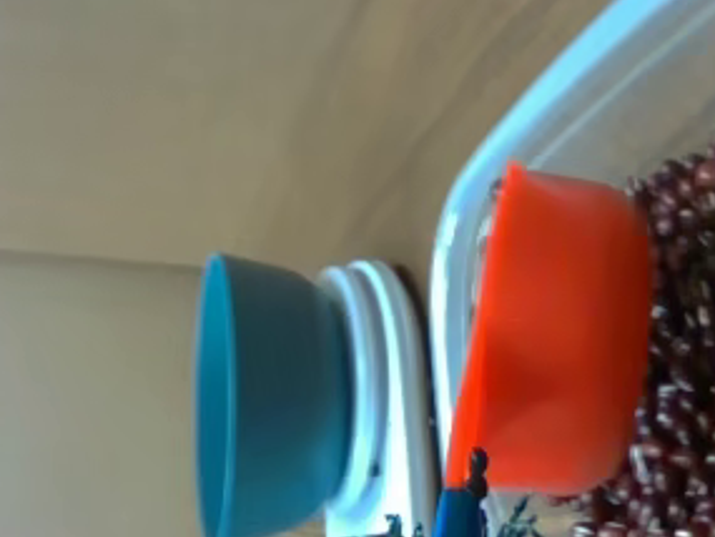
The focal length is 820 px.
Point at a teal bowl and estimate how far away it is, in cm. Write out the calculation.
Location: (272, 337)
Edges: (273, 267), (273, 533)
Size in the image = 533 - 267 = 266 px
True size ~ 13.9 cm
Distance = focal length * true size / size in the image = 820 * 13.9 / 266 = 42.8 cm
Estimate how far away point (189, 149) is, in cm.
82.4
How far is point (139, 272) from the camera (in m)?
1.173
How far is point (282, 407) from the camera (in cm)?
39.8
